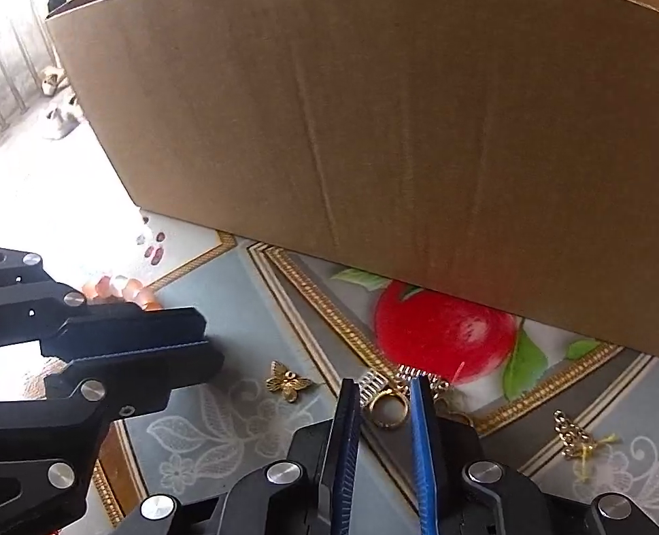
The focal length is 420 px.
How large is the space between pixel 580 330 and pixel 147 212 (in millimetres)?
209

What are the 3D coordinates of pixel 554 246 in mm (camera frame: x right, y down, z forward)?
(62, -7, 104)

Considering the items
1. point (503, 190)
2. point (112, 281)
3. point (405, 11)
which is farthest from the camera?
point (112, 281)

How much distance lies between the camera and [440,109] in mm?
88

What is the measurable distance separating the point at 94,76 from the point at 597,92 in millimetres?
165

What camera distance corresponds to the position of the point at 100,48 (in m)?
0.118

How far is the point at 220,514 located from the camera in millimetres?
71

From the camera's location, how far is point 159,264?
18.3cm

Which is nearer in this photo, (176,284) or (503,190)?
(503,190)

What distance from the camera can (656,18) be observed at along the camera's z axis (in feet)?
0.149

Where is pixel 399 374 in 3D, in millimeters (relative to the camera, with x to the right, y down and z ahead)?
(23, 36, 134)

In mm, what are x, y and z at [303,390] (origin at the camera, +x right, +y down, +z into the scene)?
(-9, 41, 136)

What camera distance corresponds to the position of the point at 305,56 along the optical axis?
0.091m

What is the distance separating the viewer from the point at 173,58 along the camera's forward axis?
109 millimetres

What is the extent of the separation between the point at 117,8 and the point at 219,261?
112 mm

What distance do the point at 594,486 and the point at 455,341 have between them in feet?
0.228

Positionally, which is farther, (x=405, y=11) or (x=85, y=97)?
(x=85, y=97)

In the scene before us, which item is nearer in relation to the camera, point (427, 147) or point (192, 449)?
point (427, 147)

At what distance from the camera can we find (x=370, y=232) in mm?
139

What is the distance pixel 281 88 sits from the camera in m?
0.104

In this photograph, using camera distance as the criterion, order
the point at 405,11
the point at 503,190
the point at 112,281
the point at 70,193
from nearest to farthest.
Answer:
the point at 405,11, the point at 503,190, the point at 112,281, the point at 70,193

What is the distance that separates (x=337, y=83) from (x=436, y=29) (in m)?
0.030

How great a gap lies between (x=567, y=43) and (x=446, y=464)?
0.089 meters
